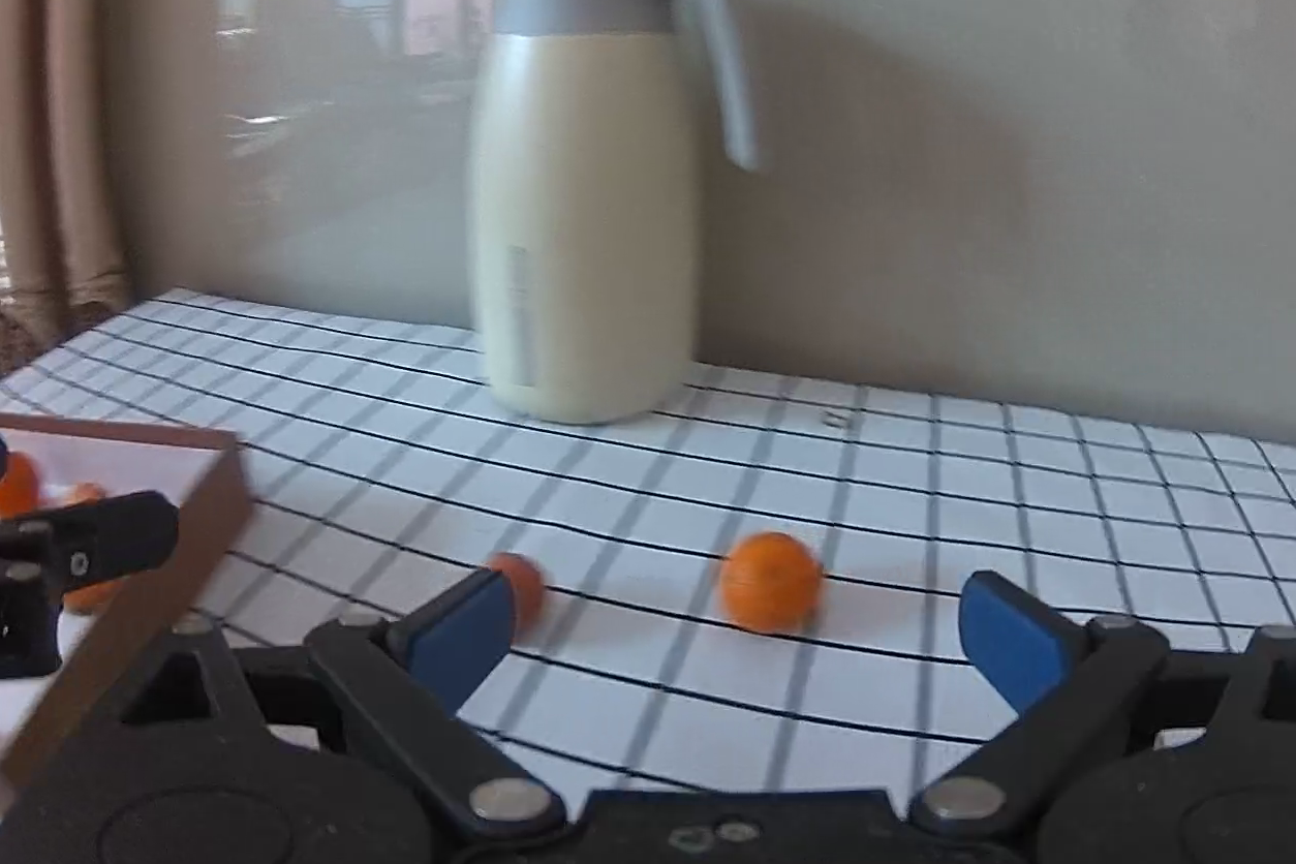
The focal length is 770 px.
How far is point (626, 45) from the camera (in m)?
0.363
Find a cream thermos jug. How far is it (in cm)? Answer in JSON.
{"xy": [583, 126], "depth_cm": 37.0}
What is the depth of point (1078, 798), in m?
0.054
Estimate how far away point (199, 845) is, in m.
0.041
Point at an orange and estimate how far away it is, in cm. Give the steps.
Location: (767, 579)
Edges: (719, 581), (821, 581)
Size in the image = 821 - 719 = 102 px
Real size ≈ 3.9 cm
Distance from the camera = focal length × real size / size in the image = 770 × 3.9 / 102 = 29.4 cm
